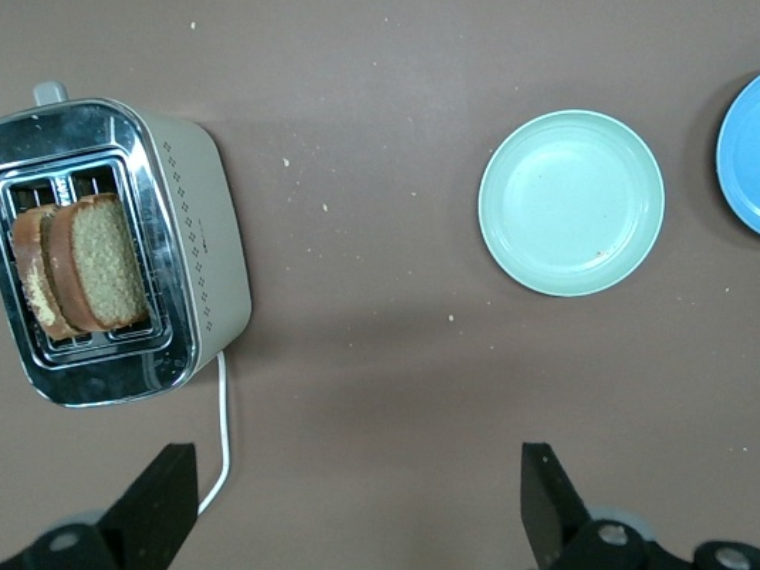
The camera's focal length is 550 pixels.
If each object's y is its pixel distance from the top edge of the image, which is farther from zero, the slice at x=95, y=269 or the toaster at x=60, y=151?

The slice

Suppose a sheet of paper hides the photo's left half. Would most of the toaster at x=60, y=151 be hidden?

Yes

